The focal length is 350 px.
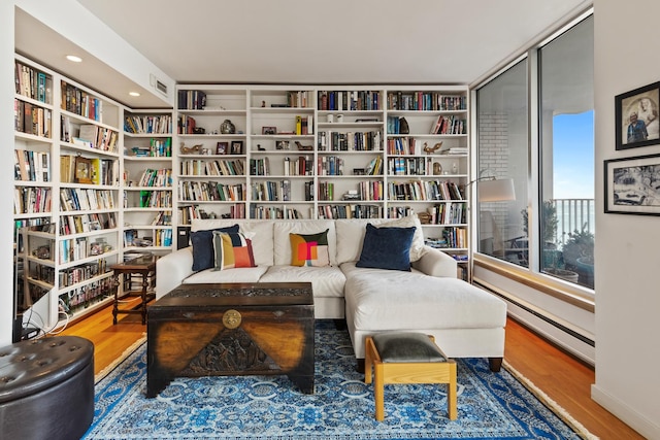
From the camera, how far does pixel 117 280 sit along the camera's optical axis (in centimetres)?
330

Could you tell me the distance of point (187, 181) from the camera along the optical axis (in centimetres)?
443

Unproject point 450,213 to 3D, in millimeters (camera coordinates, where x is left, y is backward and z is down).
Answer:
(-1543, -4527, -79)

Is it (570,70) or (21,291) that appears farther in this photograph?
(570,70)

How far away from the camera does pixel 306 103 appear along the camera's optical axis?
4383mm

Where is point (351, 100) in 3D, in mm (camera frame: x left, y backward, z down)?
(-264, -4410, -1496)

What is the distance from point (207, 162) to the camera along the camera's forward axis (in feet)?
14.6

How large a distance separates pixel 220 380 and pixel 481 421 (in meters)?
1.51

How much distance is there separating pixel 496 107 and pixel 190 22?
10.9ft

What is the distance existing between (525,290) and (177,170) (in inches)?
159

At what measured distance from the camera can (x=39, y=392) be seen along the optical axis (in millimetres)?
1448

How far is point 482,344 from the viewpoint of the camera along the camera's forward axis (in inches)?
89.0

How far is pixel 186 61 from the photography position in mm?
3703

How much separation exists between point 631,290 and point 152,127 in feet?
15.6

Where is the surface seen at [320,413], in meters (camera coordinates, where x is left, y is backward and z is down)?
(0.05, -1.85, 1.02)

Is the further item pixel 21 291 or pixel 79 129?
pixel 79 129

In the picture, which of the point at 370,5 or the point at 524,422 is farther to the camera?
the point at 370,5

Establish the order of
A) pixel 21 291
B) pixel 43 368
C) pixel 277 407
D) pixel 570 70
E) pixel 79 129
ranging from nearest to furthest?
pixel 43 368 < pixel 277 407 < pixel 21 291 < pixel 570 70 < pixel 79 129

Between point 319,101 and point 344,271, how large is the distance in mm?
2293

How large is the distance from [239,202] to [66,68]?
2.11m

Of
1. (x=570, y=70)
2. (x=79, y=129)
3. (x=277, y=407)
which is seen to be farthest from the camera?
(x=79, y=129)

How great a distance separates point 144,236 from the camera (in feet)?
14.7

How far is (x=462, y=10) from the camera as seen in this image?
2.76m
